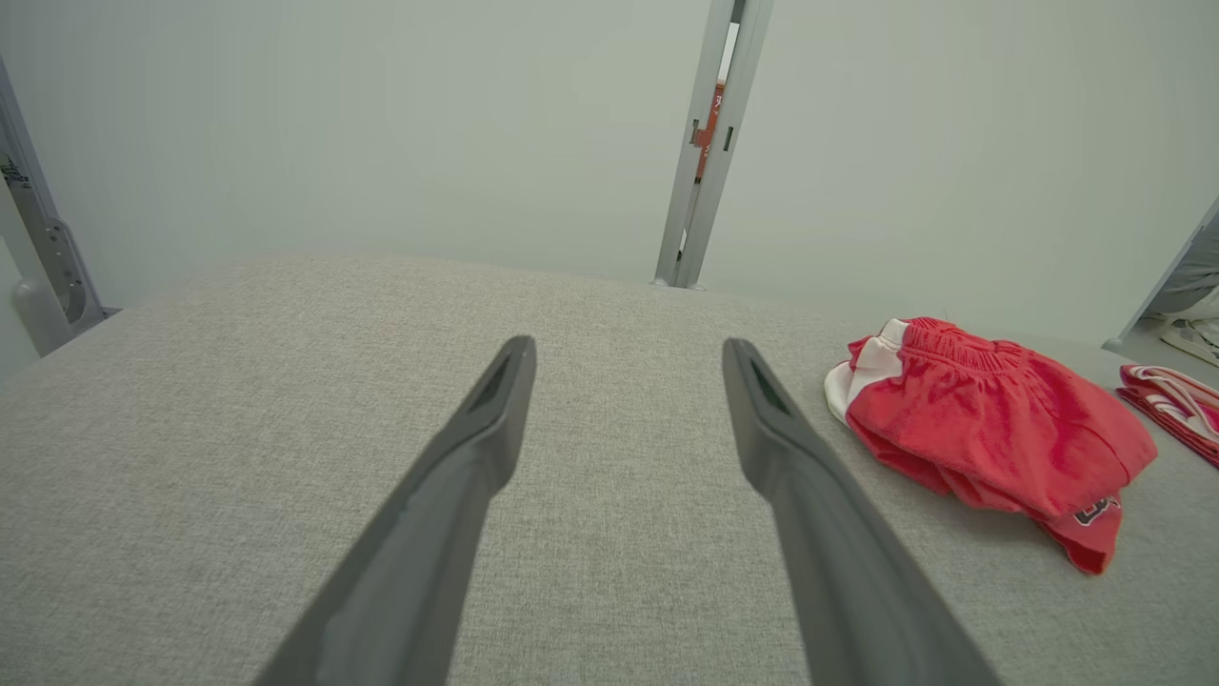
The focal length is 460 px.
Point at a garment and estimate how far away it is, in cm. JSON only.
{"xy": [967, 411], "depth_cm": 24.6}
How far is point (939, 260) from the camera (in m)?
0.813
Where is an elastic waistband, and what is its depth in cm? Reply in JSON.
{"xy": [933, 336], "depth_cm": 26.8}
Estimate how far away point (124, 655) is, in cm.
15.2
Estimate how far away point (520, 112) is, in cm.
66.4
